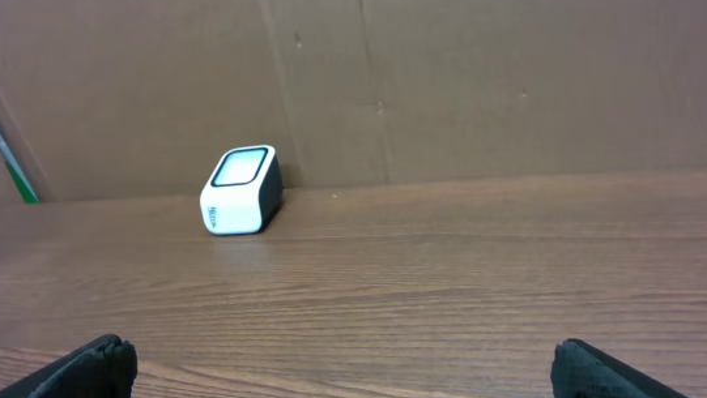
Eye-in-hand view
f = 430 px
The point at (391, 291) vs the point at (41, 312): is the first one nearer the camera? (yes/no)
yes
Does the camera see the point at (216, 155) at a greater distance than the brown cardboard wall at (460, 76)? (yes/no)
yes
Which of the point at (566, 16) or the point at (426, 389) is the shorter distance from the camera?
the point at (426, 389)
